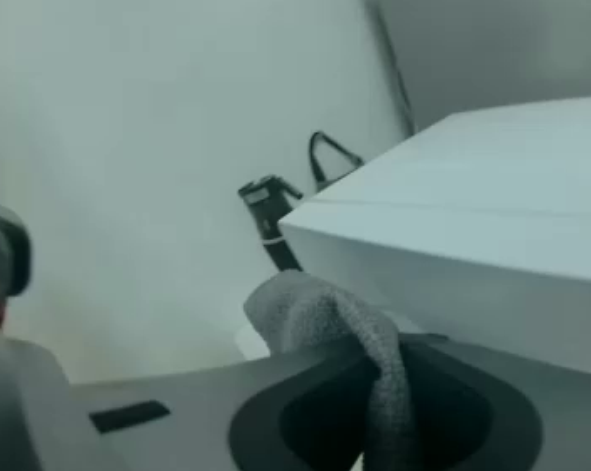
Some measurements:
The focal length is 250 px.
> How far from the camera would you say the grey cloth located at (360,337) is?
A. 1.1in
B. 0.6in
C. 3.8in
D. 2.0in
C. 3.8in
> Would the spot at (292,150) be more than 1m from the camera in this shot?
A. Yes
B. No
B. No
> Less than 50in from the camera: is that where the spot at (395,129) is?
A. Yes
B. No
A. Yes
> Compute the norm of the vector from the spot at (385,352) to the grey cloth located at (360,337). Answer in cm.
1.2cm.
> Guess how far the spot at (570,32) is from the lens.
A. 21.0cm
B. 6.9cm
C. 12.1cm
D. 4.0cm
A. 21.0cm
